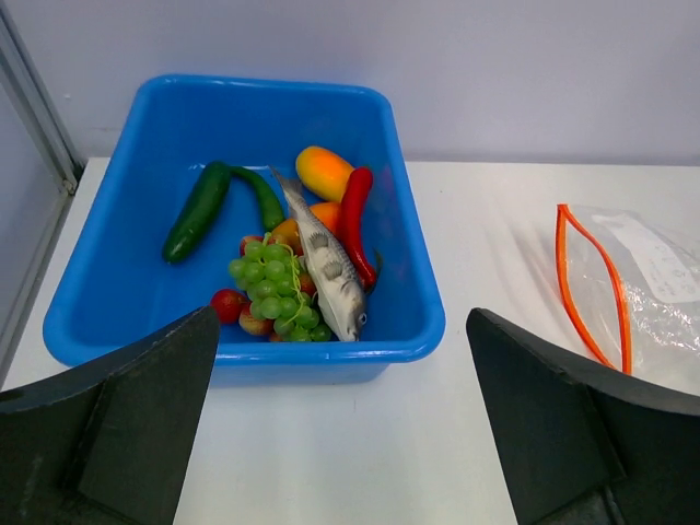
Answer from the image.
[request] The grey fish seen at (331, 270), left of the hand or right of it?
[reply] left
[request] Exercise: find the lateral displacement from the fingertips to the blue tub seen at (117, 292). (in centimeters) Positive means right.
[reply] -21.5
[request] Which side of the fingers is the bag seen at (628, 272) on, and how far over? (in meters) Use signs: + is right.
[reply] +0.298
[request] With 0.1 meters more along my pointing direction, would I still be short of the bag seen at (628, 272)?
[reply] Yep
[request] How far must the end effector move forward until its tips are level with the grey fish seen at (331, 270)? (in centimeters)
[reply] 17.4
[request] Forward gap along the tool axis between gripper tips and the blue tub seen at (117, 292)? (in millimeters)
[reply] 152
